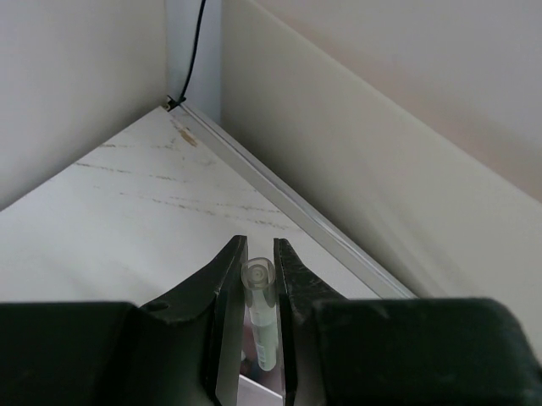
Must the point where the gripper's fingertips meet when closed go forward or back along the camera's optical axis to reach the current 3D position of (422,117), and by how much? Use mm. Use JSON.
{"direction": "forward", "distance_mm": 157}

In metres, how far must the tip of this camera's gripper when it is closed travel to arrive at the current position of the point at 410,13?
0.235

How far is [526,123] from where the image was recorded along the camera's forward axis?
25.5 centimetres

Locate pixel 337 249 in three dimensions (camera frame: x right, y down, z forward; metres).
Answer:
(0.086, 0.055, 0.446)

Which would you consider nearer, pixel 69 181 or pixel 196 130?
pixel 69 181

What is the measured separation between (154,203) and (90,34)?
17.6cm

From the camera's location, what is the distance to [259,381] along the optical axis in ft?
0.801

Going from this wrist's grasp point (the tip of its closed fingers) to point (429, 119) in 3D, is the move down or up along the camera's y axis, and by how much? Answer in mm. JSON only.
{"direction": "up", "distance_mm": 97}

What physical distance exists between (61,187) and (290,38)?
294 mm

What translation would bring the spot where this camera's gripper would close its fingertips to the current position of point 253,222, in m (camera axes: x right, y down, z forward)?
(-0.019, 0.002, 0.263)

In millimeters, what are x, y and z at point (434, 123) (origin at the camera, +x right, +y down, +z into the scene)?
(148, -78, 301)

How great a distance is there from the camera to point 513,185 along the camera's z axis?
0.919 feet

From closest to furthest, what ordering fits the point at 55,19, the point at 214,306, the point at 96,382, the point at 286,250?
the point at 96,382 < the point at 214,306 < the point at 286,250 < the point at 55,19

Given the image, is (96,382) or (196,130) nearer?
(96,382)

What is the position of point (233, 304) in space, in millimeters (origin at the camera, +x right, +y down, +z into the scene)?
(-11, 27, 93)

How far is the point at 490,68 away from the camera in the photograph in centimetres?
24.9

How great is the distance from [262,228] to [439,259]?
21.4cm

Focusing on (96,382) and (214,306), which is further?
(214,306)

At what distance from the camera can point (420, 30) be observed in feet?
0.870

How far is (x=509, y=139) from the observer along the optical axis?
0.886 feet

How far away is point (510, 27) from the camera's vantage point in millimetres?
227

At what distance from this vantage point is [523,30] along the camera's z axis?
0.223 meters

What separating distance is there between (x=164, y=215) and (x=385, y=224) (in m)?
0.267

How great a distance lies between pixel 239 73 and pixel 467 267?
376mm

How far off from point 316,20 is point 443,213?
23.5 cm

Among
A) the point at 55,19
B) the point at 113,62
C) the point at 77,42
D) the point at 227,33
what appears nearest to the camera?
the point at 55,19

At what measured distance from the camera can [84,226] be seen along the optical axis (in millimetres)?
345
